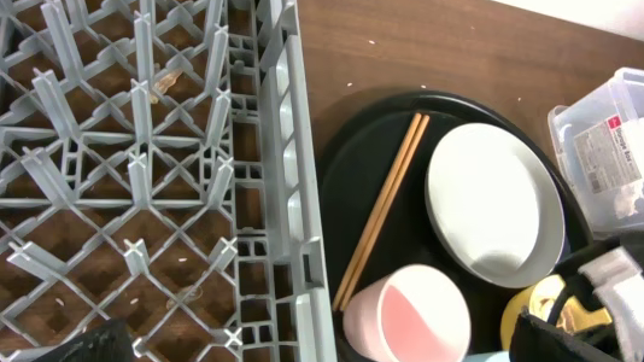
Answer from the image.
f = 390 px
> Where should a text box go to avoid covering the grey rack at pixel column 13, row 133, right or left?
right
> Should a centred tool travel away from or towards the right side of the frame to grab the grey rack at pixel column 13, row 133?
away from
